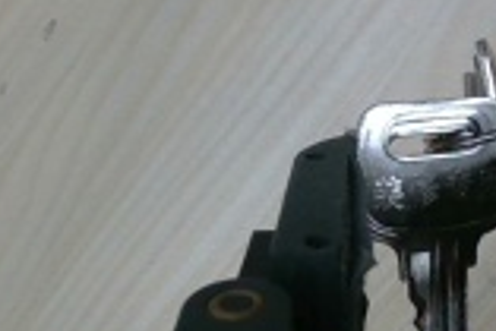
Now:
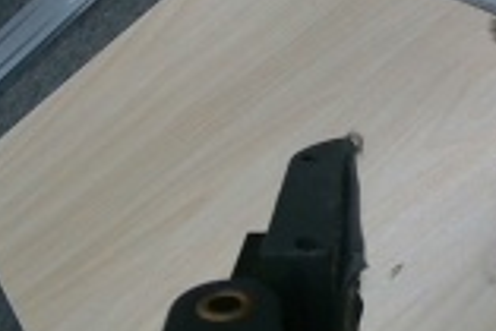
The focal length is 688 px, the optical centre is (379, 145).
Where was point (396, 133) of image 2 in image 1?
out of view
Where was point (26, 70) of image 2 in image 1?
out of view
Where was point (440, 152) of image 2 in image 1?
out of view
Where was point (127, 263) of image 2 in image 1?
out of view
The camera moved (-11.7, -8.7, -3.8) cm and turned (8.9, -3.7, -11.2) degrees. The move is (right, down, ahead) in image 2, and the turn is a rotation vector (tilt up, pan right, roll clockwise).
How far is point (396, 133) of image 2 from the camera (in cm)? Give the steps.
Same point in image 1: out of view, so can't triangulate
Depth ≈ 34.4 cm
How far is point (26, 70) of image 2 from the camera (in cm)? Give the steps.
Same point in image 1: out of view, so can't triangulate
Depth ≈ 113.4 cm
